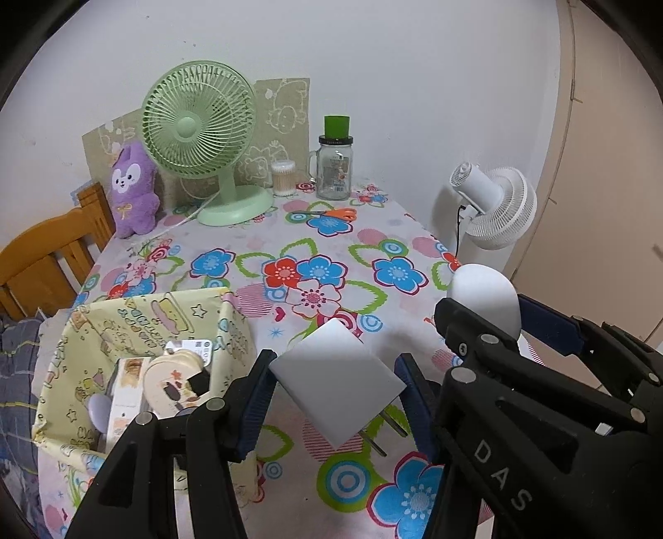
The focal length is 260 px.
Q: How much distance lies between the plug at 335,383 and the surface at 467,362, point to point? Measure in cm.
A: Straight line: 5.0 cm.
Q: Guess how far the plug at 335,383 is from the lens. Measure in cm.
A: I'd estimate 9.5 cm.
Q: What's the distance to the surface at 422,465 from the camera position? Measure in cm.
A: I'd say 17.6 cm.
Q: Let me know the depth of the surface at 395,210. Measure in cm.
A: Somewhere near 51.4 cm.
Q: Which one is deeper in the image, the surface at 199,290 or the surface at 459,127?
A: I think the surface at 459,127.
